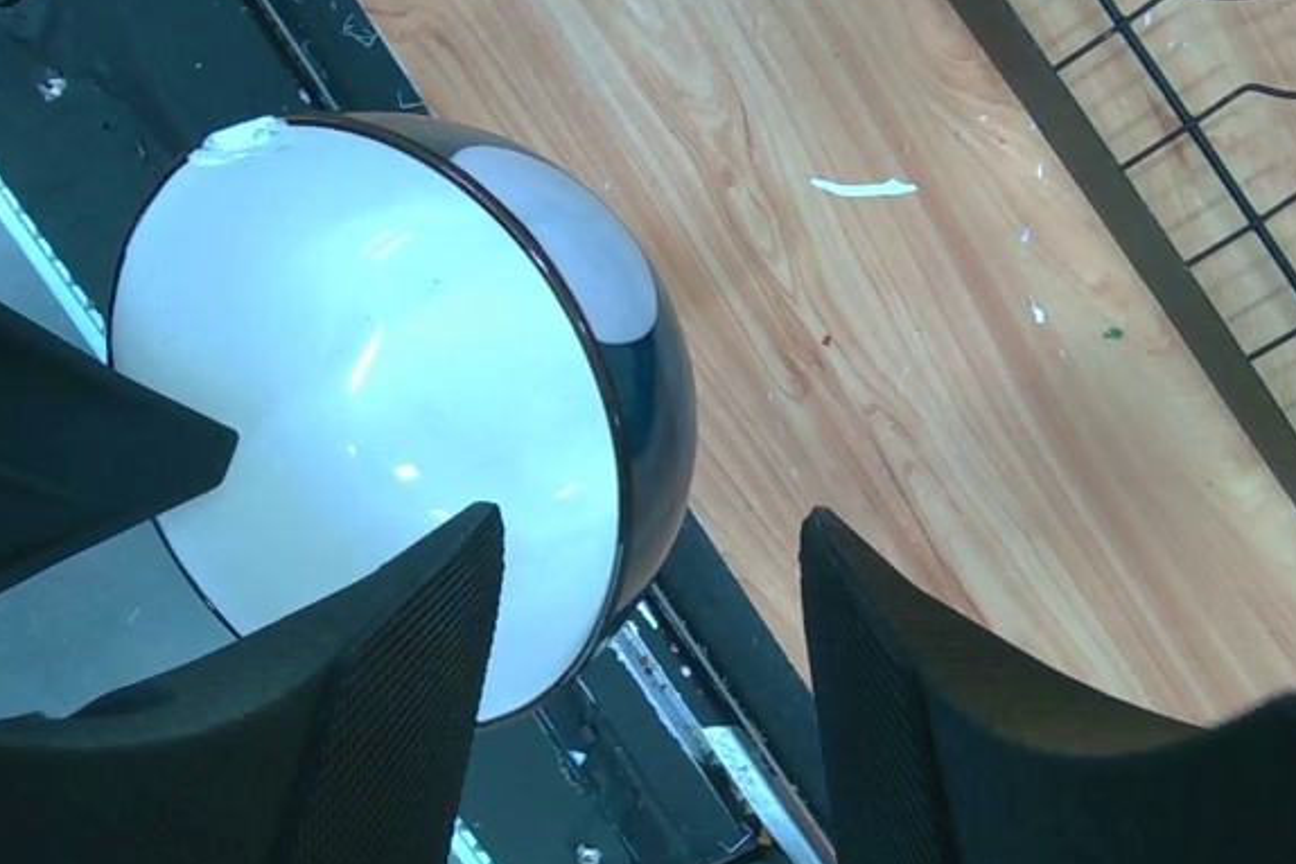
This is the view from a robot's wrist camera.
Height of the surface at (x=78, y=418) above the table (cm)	18.0
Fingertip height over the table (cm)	19.4
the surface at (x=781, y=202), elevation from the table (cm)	0.0
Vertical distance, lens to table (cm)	33.4
